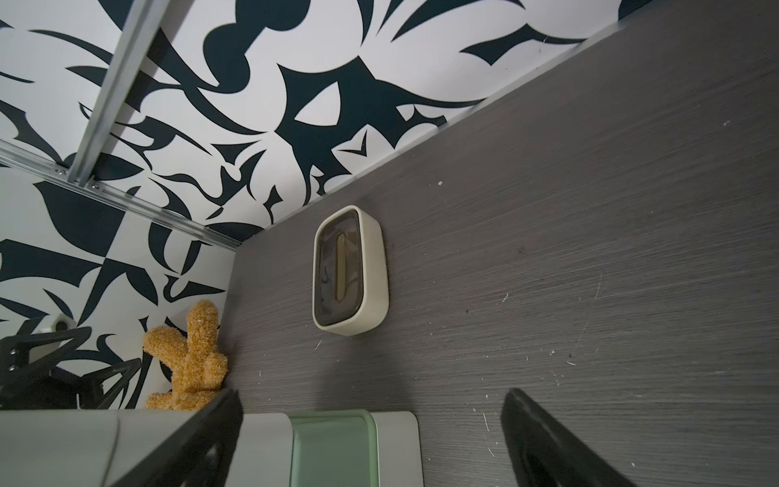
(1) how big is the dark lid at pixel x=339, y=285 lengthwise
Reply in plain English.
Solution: At its longest, the dark lid at pixel x=339, y=285 measures roughly 18.0 cm.
